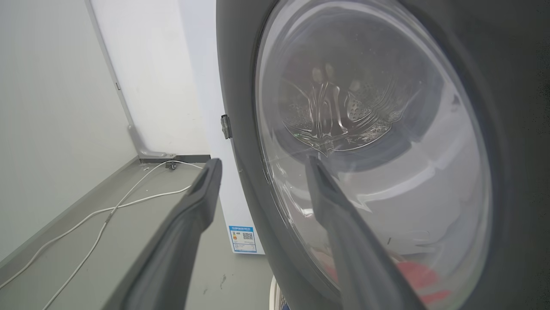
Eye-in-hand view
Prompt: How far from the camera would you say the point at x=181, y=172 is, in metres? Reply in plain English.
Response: The z-distance from the camera to the point at x=181, y=172 is 1.139 m.

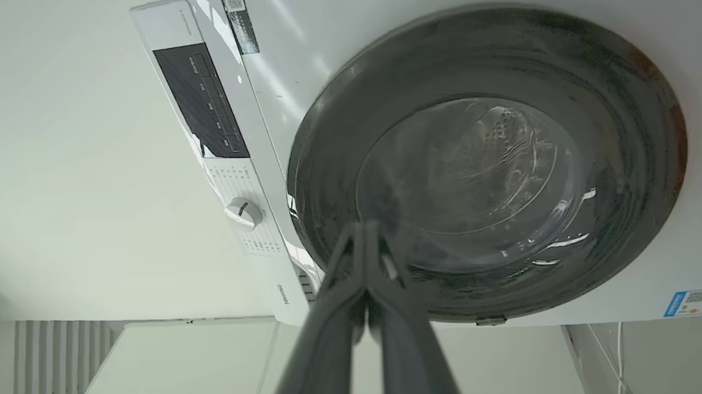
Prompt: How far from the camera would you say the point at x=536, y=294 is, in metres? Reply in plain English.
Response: The z-distance from the camera to the point at x=536, y=294 is 0.565 m.

